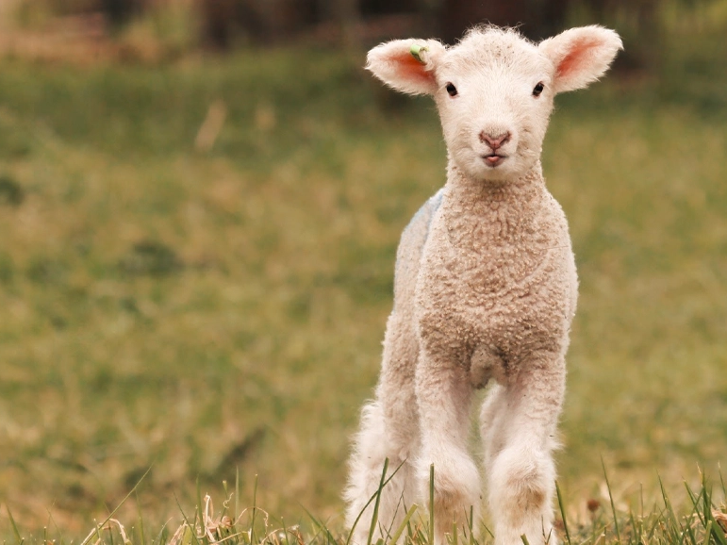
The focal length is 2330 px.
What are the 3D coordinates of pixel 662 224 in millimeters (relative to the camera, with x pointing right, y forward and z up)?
(2505, 19516, 399)

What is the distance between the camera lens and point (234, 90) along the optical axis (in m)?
25.8

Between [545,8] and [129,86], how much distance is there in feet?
15.2

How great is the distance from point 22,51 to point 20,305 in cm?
1236

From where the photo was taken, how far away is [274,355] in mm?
16234

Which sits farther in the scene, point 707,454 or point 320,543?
point 707,454

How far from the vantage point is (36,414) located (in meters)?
14.5

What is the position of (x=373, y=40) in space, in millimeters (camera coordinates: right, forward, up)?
(118, 26516, 2646)

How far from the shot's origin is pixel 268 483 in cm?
1302

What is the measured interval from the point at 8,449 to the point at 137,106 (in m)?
11.5

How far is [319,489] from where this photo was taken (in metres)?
12.8

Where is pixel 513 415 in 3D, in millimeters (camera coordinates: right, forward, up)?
(399, 6195, -380)

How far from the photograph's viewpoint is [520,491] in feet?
19.5

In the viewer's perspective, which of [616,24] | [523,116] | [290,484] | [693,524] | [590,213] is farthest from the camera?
[616,24]

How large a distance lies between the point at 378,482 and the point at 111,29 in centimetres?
2638

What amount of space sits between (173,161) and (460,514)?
632 inches

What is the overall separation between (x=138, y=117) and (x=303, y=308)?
684 centimetres

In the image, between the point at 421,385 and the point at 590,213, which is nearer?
the point at 421,385

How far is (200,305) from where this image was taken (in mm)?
17593

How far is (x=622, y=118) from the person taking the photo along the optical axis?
23.7 metres

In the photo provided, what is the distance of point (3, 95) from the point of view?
24280 mm

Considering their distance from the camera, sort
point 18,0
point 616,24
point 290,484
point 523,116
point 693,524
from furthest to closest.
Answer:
point 18,0 → point 616,24 → point 290,484 → point 693,524 → point 523,116

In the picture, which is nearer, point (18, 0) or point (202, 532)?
point (202, 532)
